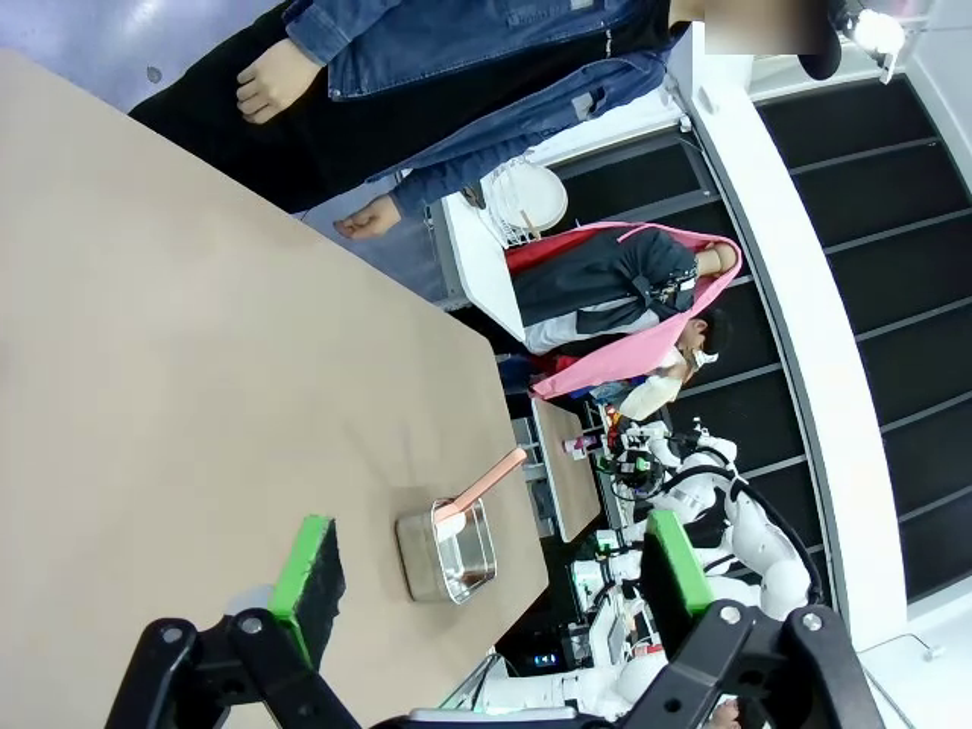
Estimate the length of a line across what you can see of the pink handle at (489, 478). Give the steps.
Real size ≈ 13.6 cm
Endpoints: (435, 521), (525, 451)
Size in pixels = √((525 - 435)² + (521 - 451)²) = 114 px
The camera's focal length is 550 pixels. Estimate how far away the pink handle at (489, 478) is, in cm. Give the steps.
Distance = focal length × real size / size in pixels = 550 × 13.6 / 114 = 65.6 cm
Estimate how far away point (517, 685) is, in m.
1.002
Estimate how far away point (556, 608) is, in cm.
195.8
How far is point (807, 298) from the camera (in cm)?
420.8
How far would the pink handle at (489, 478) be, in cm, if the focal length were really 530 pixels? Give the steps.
Distance = focal length × real size / size in pixels = 530 × 13.6 / 114 = 63.2 cm
